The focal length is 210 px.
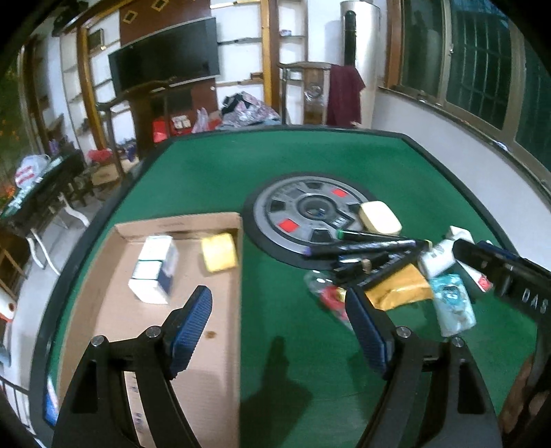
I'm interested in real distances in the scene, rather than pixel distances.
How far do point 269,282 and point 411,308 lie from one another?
16.6cm

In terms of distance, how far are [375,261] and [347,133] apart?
53.4cm

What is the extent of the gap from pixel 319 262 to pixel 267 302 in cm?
7.9

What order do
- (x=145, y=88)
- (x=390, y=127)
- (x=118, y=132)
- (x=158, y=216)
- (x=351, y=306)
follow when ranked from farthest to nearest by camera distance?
(x=118, y=132) > (x=390, y=127) > (x=145, y=88) > (x=158, y=216) > (x=351, y=306)

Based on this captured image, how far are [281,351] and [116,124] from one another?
2.811m

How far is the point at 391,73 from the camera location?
1274mm

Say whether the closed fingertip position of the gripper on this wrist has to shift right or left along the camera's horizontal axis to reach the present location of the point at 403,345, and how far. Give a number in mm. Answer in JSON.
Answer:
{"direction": "right", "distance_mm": 47}

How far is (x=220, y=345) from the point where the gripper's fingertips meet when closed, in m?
0.098

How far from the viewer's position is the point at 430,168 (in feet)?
1.484

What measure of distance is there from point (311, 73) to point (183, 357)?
1353 mm

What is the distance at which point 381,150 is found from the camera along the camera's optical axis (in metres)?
0.506

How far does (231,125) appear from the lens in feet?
5.365

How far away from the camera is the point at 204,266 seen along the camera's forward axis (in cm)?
24.3

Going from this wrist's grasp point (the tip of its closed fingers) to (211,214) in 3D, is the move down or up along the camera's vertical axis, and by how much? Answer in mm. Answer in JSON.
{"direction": "up", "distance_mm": 60}

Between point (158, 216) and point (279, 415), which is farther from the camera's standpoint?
point (158, 216)

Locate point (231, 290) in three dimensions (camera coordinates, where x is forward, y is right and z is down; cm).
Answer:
(22.1, -4.9, 6.0)

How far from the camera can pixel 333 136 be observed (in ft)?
1.856

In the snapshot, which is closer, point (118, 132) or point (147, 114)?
point (147, 114)

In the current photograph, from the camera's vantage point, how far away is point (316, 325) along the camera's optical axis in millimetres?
192

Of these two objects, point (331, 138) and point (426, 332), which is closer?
point (426, 332)

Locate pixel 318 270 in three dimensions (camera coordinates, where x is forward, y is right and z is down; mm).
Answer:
(239, 49, 41)

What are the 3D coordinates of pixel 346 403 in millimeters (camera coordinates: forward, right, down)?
(134, 62, 147)

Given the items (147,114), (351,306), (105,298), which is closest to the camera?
(351,306)

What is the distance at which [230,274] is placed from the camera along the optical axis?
0.236 metres

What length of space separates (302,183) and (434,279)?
0.881 ft

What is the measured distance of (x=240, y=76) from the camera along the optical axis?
1.623 metres

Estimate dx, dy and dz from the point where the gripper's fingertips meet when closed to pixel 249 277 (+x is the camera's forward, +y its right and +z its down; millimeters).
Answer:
(104, -30, 13)
